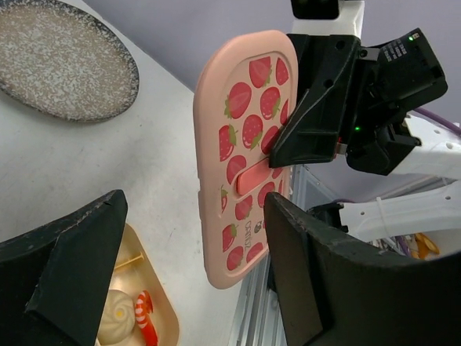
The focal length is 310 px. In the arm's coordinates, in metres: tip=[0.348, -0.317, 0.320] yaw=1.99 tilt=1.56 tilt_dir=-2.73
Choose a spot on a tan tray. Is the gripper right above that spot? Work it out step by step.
Tan tray: at (134, 278)
Where the gripper would land: (45, 315)
Offset right in the image ≈ 0.095 m
Offset up in the image ≈ 0.058 m
Image right, in the arm's axes = (cos(yaw), sin(yaw)) = (cos(1.99), sin(1.99)) = (-0.407, 0.913)
Image up, in the arm's axes = (-sin(yaw), cos(yaw)) = (-0.913, -0.407)
Move = offset right · image right + offset up · image up = 0.095 · (-0.407, 0.913) + 0.058 · (-0.913, -0.407) = (-0.092, 0.063) m
New position = tip + move = (0.348, -0.317) + (-0.092, 0.063) = (0.256, -0.254) m
Distance to move = √((-0.092)² + 0.063²) = 0.112 m
Lined up (within 0.02 m)? 0.112 ≥ 0.02, so no
